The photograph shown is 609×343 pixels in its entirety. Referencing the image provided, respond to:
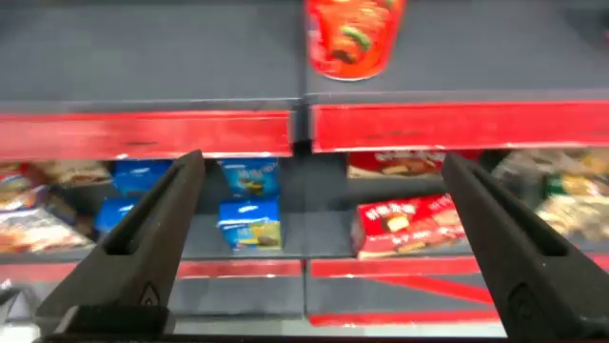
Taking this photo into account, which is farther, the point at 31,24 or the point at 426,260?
the point at 426,260

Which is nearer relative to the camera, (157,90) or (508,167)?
(157,90)

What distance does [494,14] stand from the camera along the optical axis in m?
0.350

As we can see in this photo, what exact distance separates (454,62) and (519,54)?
0.225 ft

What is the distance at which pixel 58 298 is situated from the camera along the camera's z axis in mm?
65

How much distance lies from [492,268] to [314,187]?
0.558 m

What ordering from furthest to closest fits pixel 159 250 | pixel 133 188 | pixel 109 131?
pixel 133 188
pixel 109 131
pixel 159 250

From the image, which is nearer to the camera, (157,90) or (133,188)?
(157,90)

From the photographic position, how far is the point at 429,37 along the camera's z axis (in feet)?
1.089

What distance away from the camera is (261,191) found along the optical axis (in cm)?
59.7

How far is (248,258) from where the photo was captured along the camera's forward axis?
0.567 m

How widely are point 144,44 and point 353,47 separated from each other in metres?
0.207

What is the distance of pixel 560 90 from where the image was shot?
0.290m

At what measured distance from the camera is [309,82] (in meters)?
0.298

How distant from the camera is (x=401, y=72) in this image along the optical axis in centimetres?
30.7

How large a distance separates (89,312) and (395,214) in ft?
1.611

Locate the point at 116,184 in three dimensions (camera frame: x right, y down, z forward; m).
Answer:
(-0.314, 0.024, 0.519)

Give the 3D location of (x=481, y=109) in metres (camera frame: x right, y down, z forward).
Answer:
(0.167, -0.057, 0.292)

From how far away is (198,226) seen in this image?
59.0cm

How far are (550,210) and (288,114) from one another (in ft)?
1.605

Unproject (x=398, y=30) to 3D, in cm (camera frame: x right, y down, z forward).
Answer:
(10.2, -15.1, 33.7)

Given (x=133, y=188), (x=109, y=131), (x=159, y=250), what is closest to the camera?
(x=159, y=250)

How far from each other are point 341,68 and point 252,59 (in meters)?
0.088
